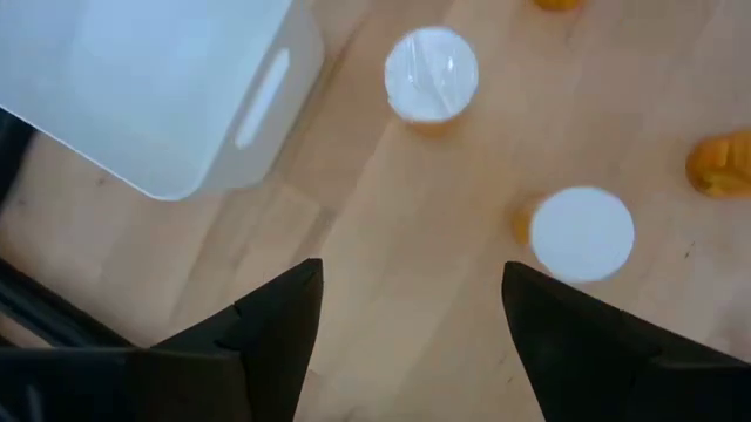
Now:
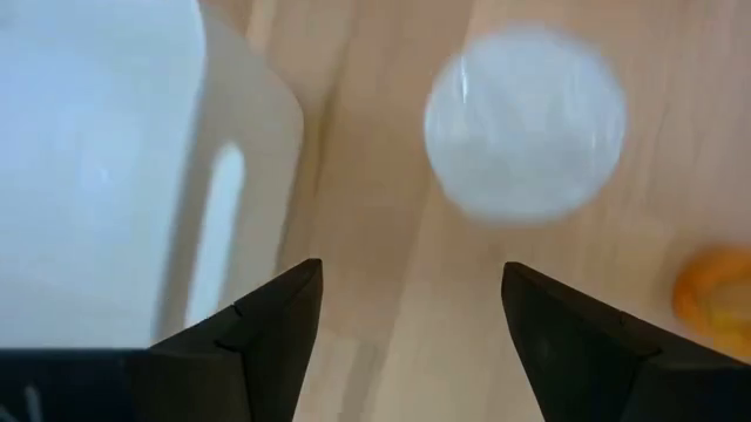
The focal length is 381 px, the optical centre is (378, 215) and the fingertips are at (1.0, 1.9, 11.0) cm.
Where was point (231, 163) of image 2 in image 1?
[284, 58]
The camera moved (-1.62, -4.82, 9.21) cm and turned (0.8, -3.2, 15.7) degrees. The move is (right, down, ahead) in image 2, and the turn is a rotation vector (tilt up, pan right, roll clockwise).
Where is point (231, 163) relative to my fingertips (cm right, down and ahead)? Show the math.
In image 1: (284, 58)
Lens distortion: small
With the camera's turn undone = (284, 58) rotated by (-0.8, 3.2, -15.7) degrees = (269, 94)
Parallax in y = 94 - 163 = -69 px
Pixels from centre = 94 - 215 = -121 px
Depth = (focal length * move down - pixels from centre * move ahead) / parallax = (381 * (-4.82) - (-121) * 9.21) / (-69) = (-1836.42 - (-1114.41)) / (-69) = -722.01 / (-69) = 10.5 cm
Right of the camera = (x - centre x) * depth / focal length = (231 - 378) * 10.5 / 381 = -4.1 cm
Down from the camera = (y - centre y) * depth / focal length = (163 - 215) * 10.5 / 381 = -1.4 cm
From the fingertips = (right, down, depth) - fingertips = (-4.1, -1.4, 10.5) - (1.0, 1.9, 11.0) = (-5.1, -3.3, -0.5) cm
Between the fingers? no
